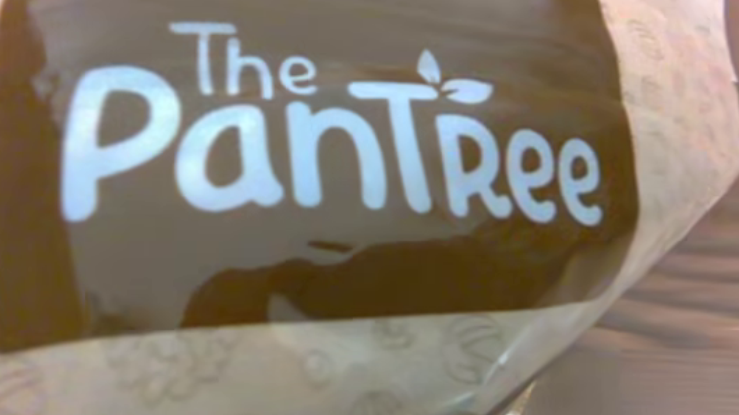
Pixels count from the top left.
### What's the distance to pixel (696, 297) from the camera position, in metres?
0.168 metres

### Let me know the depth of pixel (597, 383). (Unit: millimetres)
176 millimetres

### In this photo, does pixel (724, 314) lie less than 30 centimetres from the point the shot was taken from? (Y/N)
Y

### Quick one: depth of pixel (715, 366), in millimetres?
175 millimetres

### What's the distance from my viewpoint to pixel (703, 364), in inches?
6.9 inches

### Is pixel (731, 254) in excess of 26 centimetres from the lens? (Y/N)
N

